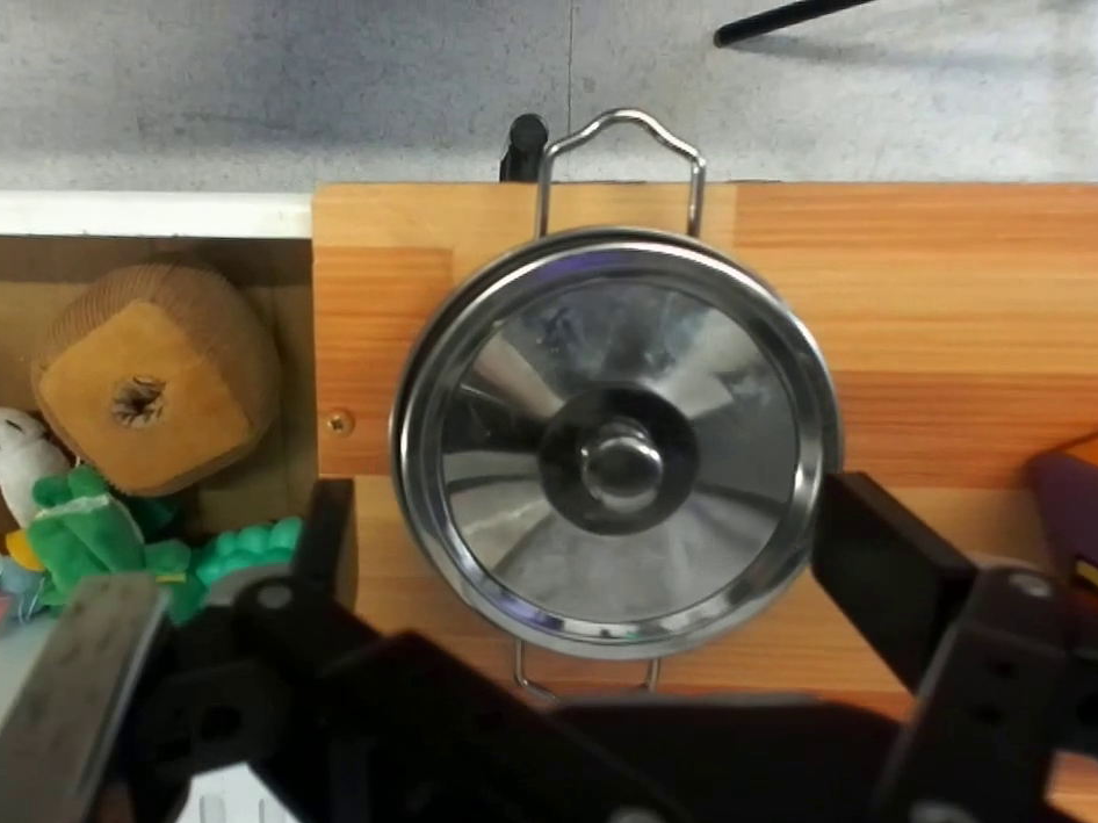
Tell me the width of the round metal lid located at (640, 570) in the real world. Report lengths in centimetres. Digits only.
10.3
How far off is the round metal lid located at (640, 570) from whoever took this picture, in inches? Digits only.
8.3
